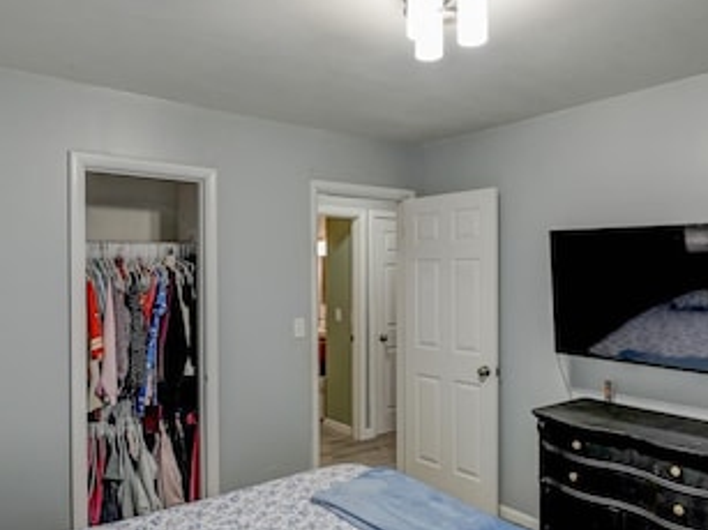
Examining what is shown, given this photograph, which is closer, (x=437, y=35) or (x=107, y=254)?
(x=437, y=35)

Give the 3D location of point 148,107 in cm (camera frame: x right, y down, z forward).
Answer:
(-102, -78, 309)

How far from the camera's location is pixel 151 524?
212 centimetres

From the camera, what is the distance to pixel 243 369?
11.1ft

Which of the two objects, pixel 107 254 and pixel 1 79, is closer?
pixel 1 79

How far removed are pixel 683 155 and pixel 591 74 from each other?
59 centimetres

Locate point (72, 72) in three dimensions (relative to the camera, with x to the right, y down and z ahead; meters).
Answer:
(-1.24, -0.84, 2.73)

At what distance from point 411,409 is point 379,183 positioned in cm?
151

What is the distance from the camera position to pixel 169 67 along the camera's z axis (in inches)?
105

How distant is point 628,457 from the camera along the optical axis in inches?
103

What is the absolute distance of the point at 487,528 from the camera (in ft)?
6.48

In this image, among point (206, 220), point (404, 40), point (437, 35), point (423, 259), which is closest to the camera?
point (437, 35)

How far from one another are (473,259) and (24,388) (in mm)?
2468

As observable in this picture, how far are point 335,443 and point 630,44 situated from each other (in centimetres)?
392

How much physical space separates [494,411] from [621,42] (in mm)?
2074

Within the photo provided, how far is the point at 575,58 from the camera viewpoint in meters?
2.58

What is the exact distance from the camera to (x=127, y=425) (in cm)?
337

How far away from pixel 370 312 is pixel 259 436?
2.18 metres

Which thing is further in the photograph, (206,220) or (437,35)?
(206,220)

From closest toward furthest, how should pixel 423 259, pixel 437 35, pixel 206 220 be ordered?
pixel 437 35
pixel 206 220
pixel 423 259

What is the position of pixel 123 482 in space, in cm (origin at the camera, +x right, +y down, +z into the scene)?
(-126, 120, 331)

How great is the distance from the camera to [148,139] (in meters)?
3.09

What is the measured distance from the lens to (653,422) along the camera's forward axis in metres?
2.71
